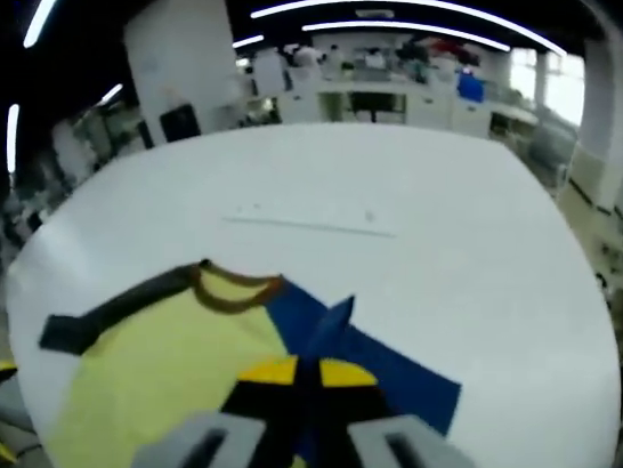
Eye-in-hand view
Seen from the camera, point column 245, row 49 lies at a depth of 451.8 cm.
Looking at point column 181, row 185 and point column 251, row 53, what sits nearer the lens is point column 181, row 185.
The estimated distance from point column 111, row 211 to point column 251, row 53 is 601.0 cm.
